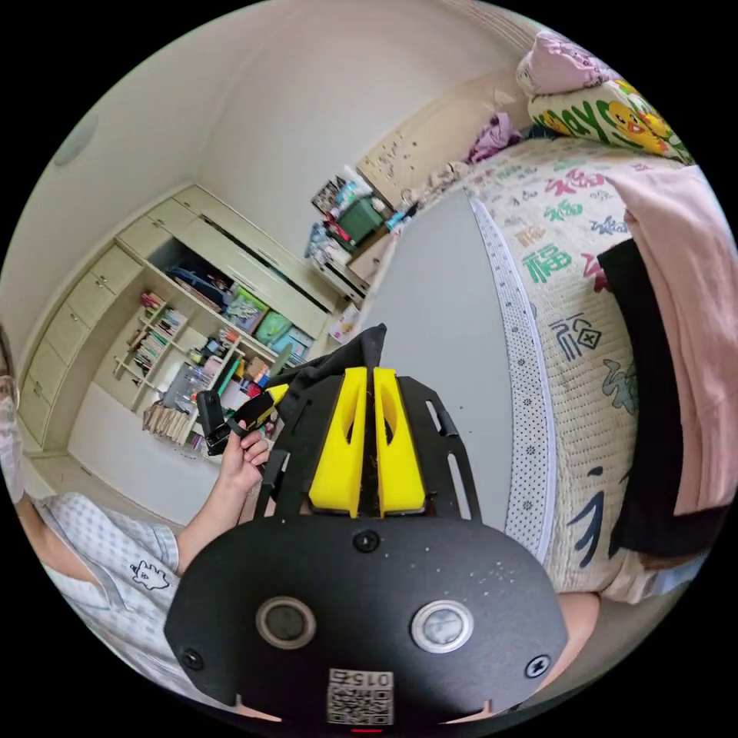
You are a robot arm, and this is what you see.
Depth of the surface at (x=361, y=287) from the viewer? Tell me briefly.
Measured from the camera, the surface at (x=361, y=287) is 2102 mm away.
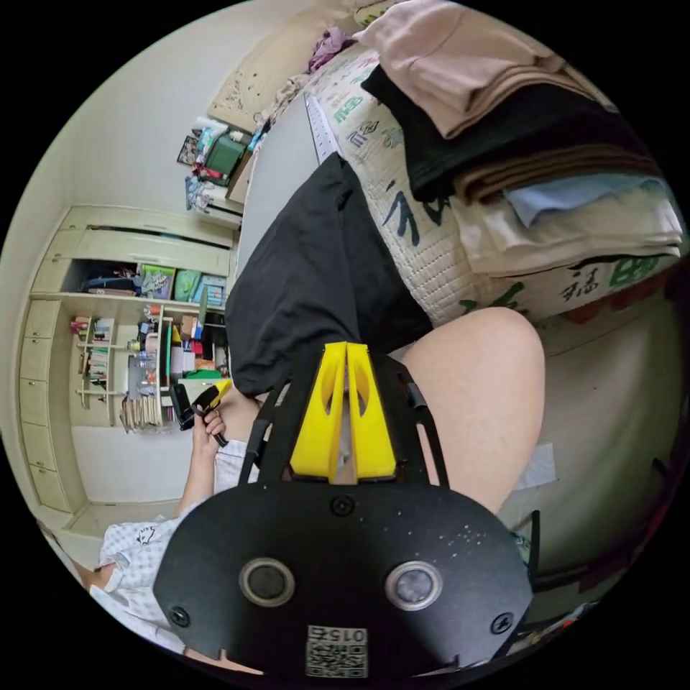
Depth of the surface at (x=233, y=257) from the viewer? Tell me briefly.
Measured from the camera, the surface at (x=233, y=257) is 2295 mm away.
